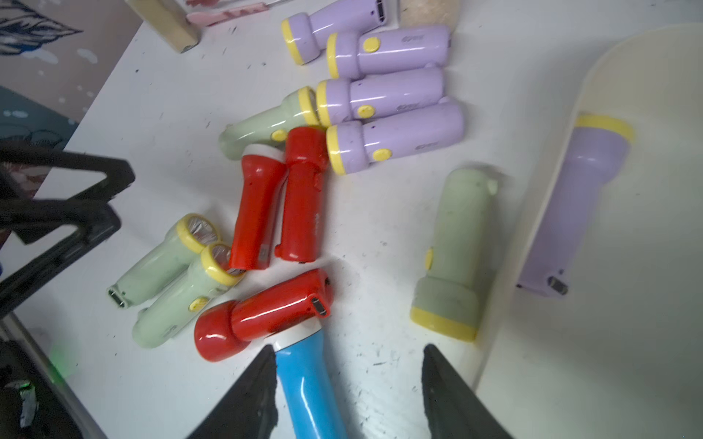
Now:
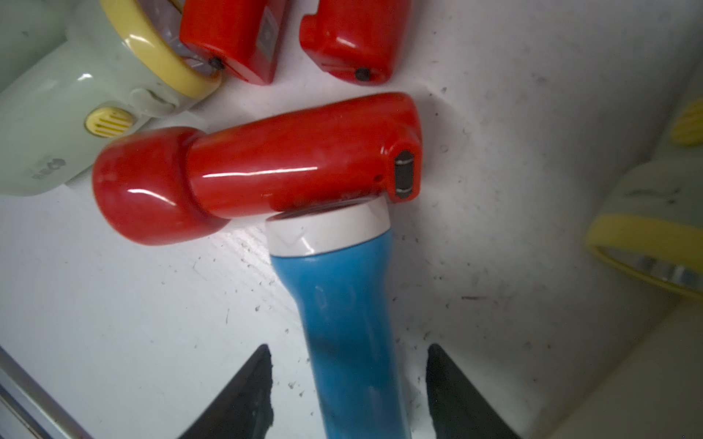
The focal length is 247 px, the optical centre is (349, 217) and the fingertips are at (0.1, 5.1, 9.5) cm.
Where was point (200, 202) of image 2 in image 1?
[236, 335]
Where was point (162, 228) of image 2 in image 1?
[220, 351]
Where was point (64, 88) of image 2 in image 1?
[183, 293]
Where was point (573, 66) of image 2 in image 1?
[396, 235]
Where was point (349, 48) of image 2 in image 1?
[293, 258]
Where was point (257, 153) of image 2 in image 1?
[260, 307]
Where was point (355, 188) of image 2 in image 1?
[300, 315]
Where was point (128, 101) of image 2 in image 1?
[207, 295]
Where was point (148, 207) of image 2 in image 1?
[215, 342]
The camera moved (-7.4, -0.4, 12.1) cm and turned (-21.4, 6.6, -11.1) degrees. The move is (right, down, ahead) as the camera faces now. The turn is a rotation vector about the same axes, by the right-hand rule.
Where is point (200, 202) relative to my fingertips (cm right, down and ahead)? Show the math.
Match in image 1: (236, 335)
Lens distortion: small, but non-square pixels can throw off triangulation
Depth by eye ~ 9.5 cm
Right of the camera = (x - centre x) * depth / focal length = (200 - 349) * 9.5 / 247 = -5.7 cm
Down from the camera = (y - centre y) * depth / focal length = (202 - 217) * 9.5 / 247 = -0.6 cm
From the fingertips = (right, down, depth) - fingertips = (-5.7, -0.6, 9.5) - (0.1, 5.1, 9.5) = (-5.8, -5.7, 0.0) cm
Is that point where the fingertips would close? no
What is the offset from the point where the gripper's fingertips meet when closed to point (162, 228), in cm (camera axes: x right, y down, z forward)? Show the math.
Match in image 1: (220, 351)
Lens distortion: small, but non-square pixels can throw off triangulation
Depth by eye ~ 9.4 cm
Right of the camera = (x - centre x) * depth / focal length = (162 - 349) * 9.4 / 247 = -7.1 cm
Down from the camera = (y - centre y) * depth / focal length = (228 - 217) * 9.4 / 247 = 0.4 cm
From the fingertips = (right, down, depth) - fingertips = (-7.1, 0.4, 9.4) - (0.1, 5.1, 9.5) = (-7.2, -4.7, -0.1) cm
Is that point where the fingertips would close? no
